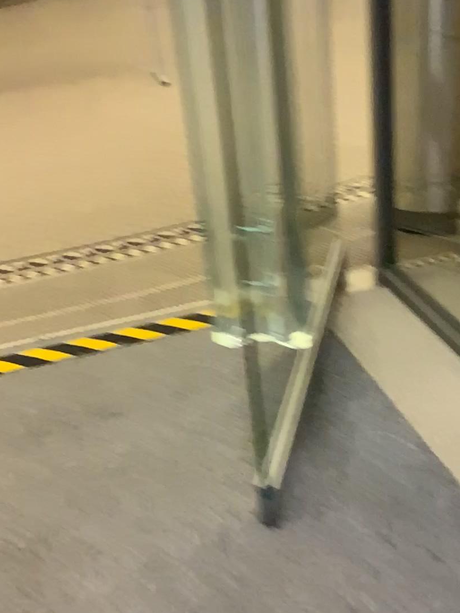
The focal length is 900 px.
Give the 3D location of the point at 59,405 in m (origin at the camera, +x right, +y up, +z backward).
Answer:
(-0.46, -0.27, -2.48)

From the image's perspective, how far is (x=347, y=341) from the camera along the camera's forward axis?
2631 mm

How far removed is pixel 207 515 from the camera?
2.01 m

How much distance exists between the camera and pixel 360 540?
1875mm

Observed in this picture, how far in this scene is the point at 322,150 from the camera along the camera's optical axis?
10.2 ft

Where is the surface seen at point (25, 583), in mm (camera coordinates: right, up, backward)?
(-420, -570, -1890)

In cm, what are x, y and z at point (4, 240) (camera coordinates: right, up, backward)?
(-89, 26, -361)

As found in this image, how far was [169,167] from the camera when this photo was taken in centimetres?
419

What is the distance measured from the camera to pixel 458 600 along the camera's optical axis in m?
1.70

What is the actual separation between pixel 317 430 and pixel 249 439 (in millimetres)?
170

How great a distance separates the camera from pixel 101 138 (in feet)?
15.6

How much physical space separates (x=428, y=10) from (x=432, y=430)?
4.88ft

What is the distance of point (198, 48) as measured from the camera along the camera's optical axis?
5.36 ft

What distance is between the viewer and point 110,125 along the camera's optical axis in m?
4.95

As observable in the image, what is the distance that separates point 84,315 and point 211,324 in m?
0.45

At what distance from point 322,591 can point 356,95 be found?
1.79 meters
